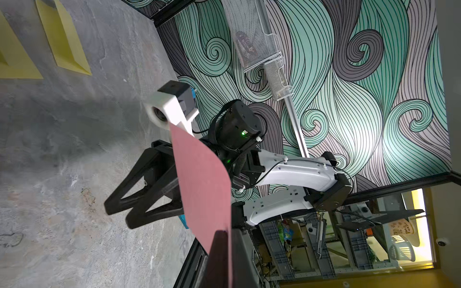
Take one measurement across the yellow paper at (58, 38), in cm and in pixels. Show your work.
True size ~ 5.9 cm
Edges: (48, 42), (76, 32)
Size in the image = sqrt((76 - 48)**2 + (42 - 32)**2) = 30 px
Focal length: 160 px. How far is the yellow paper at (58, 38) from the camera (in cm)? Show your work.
Distance = focal length * true size / size in the image = 160 * 5.9 / 30 = 31.5 cm
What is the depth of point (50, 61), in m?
0.28
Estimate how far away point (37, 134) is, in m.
0.23
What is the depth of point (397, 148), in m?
0.69
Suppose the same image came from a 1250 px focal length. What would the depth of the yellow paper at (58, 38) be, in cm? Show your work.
Distance = focal length * true size / size in the image = 1250 * 5.9 / 30 = 245.8 cm
